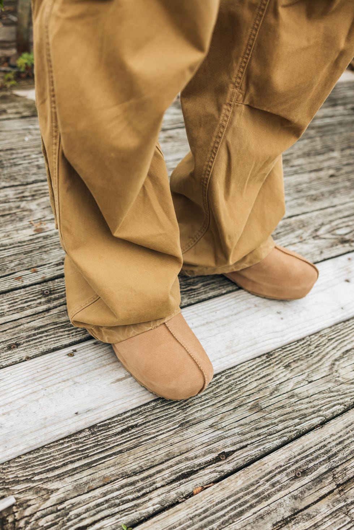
Please tell me the depth of the pant cuff @ (126, 329) as seen from the camera. I need it in inches.
=> About 34.5in from the camera.
